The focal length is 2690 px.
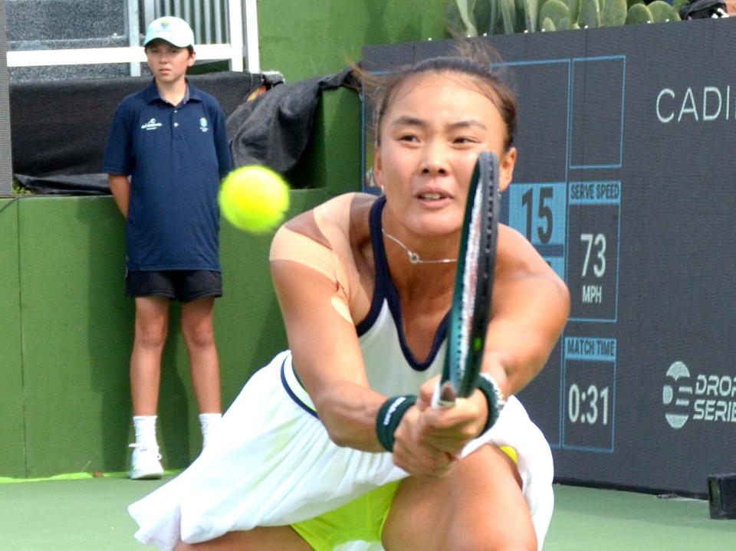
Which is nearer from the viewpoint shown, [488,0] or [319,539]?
[319,539]

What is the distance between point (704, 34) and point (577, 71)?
92 cm

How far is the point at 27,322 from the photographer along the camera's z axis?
11619 mm

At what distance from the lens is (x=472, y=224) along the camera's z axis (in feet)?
12.4

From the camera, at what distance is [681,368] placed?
10209 mm

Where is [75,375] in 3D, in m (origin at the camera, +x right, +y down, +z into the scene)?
(-1.28, 0.44, 11.76)

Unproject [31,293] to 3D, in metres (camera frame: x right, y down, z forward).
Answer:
(-1.46, 0.08, 11.62)

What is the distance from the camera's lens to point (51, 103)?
1292 cm

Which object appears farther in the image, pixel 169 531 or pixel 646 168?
pixel 646 168

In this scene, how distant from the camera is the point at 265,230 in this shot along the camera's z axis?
37.9 ft

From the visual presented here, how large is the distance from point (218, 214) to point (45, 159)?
151 cm

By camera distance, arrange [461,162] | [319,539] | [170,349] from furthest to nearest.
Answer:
[170,349]
[319,539]
[461,162]

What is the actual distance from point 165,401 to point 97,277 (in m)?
0.66

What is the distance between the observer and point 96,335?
11.8m

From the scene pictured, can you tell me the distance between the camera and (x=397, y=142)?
4.76m

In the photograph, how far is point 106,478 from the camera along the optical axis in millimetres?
11779

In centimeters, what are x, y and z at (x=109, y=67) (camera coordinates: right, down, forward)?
(-144, -115, 1493)

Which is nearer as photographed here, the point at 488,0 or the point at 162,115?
the point at 162,115

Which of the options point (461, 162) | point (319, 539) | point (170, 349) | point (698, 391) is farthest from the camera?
point (170, 349)

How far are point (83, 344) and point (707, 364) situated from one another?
3.04 m

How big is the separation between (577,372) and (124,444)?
87.9 inches

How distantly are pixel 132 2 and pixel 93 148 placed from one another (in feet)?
6.30

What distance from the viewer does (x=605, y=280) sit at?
10.6 meters
